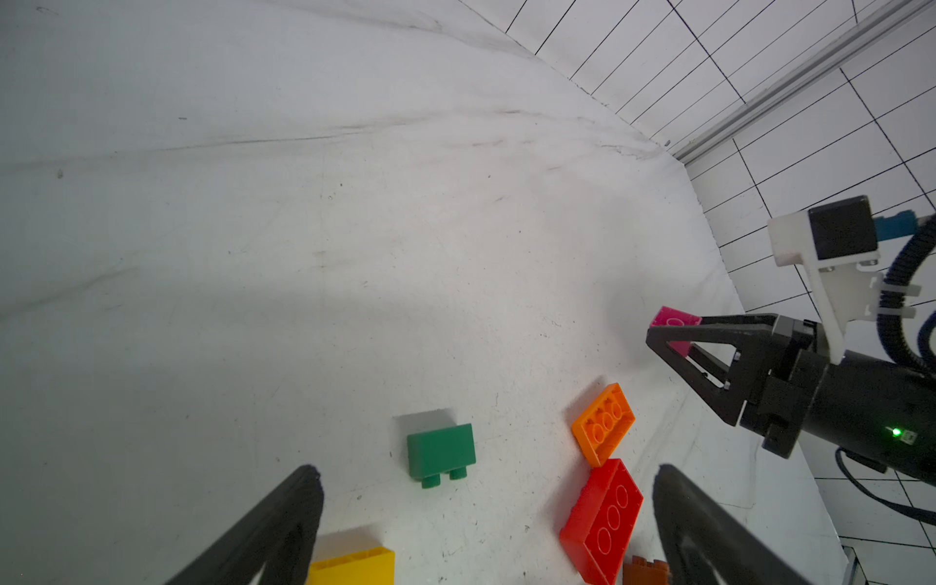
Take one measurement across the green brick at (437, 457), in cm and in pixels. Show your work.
Real span: about 3.4 cm
Opposite edges: (409, 463), (474, 450)
Apparent span = sqrt((474 - 409)^2 + (463 - 450)^2) = 66 px
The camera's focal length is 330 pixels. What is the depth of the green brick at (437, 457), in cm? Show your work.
Distance = focal length * real span / apparent span = 330 * 3.4 / 66 = 17.0 cm
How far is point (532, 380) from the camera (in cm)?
23.7
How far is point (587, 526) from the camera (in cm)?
19.7
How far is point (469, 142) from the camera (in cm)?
29.0
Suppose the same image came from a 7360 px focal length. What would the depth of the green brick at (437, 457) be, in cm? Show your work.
Distance = focal length * real span / apparent span = 7360 * 3.4 / 66 = 379.2 cm
